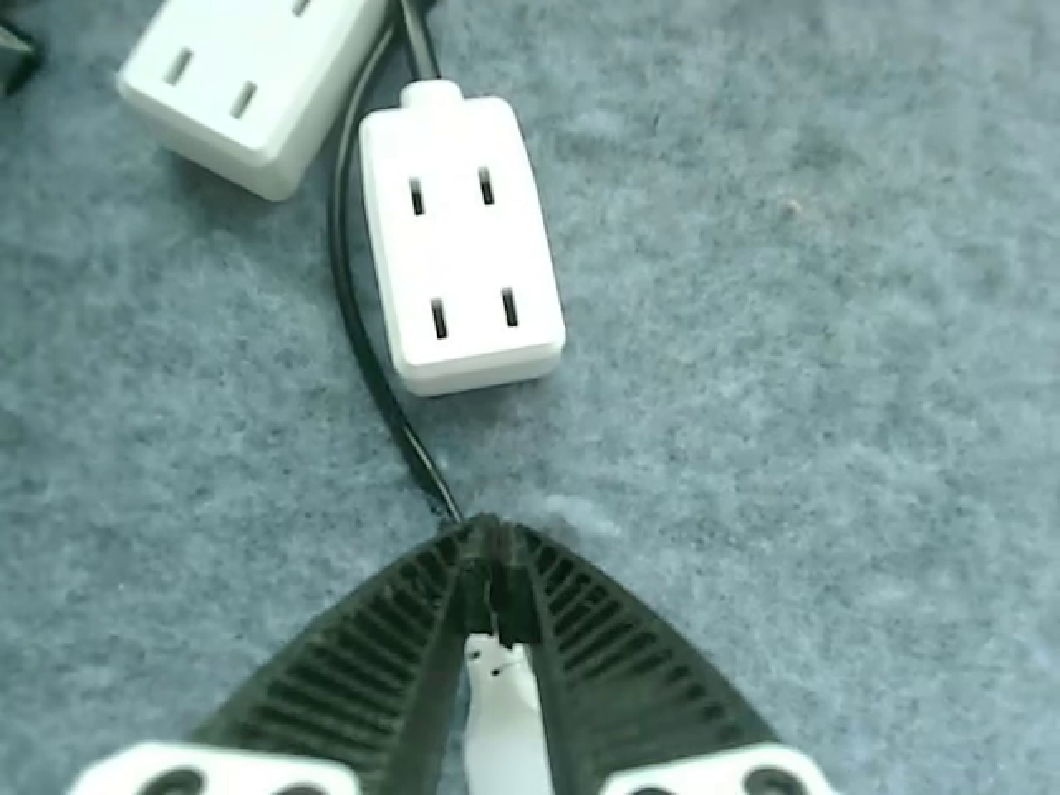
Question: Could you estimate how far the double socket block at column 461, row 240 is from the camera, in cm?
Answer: The double socket block at column 461, row 240 sits about 12.7 cm away.

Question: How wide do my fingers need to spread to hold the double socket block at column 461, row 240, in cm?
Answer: My estimate is 3.0 cm.

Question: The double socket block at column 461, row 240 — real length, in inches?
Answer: It's about 2.3 in long.

